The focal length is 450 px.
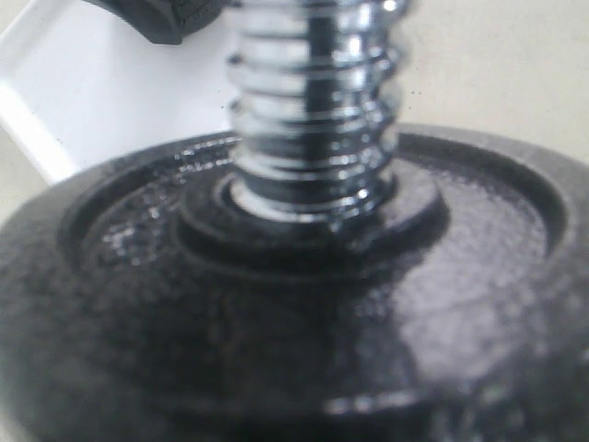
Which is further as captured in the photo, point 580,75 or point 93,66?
point 93,66

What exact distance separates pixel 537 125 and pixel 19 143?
0.338 m

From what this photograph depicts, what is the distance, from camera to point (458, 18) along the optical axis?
26.3 cm

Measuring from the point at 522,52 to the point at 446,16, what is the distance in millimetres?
47

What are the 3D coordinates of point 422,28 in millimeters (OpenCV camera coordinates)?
(76, -101, 268)

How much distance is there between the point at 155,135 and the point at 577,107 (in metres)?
0.247

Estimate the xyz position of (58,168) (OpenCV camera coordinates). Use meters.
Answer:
(-0.162, -0.022, 0.316)

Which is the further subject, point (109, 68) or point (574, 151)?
point (109, 68)

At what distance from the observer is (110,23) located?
0.334m

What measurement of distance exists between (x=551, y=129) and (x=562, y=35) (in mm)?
54

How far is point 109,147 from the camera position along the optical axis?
31.0 cm

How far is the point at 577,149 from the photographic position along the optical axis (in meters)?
0.231

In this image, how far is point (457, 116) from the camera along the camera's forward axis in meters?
0.251

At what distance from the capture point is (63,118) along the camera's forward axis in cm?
32.6

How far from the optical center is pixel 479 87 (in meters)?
0.251

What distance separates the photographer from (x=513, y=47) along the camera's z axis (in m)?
0.251

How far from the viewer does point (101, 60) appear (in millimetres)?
329

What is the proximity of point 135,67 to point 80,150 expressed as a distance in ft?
0.227

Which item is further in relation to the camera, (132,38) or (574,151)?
(132,38)

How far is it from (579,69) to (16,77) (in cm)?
37.7

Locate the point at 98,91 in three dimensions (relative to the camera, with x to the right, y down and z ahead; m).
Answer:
(-0.137, -0.077, 0.323)
